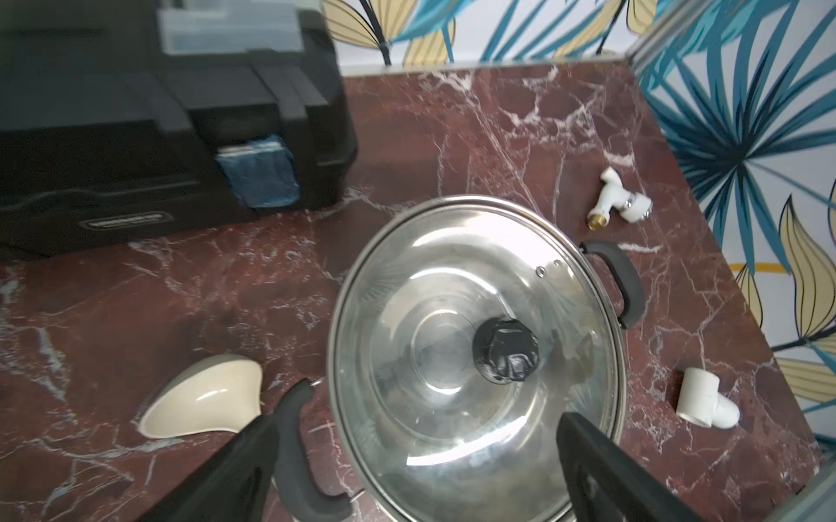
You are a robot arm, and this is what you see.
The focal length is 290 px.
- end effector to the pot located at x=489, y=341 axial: 9.5 centimetres
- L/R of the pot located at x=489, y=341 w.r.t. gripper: right
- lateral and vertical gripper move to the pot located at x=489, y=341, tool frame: 5.0 centimetres right; 5.2 centimetres down
